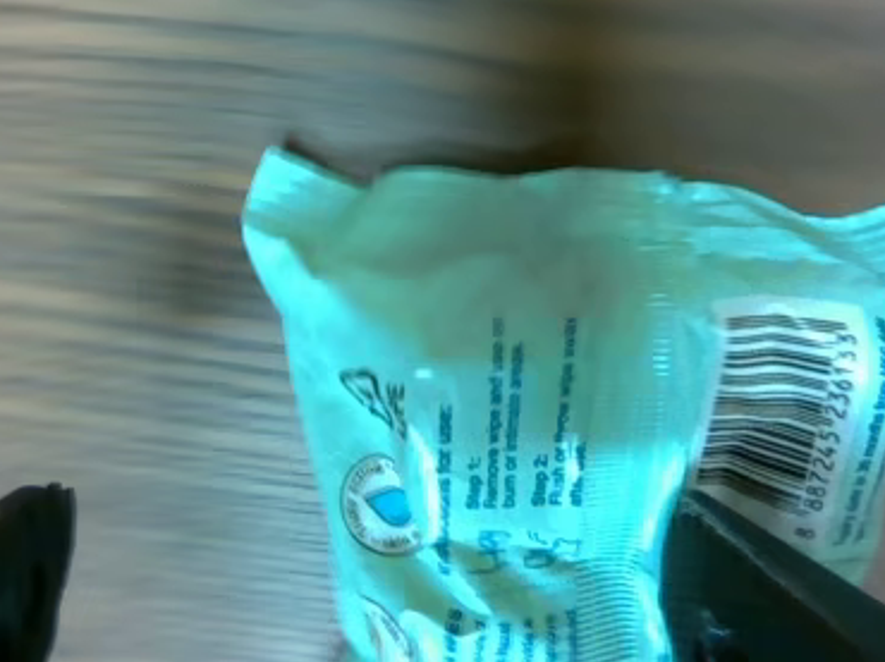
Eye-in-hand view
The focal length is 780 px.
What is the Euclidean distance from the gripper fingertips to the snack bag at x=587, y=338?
4 cm

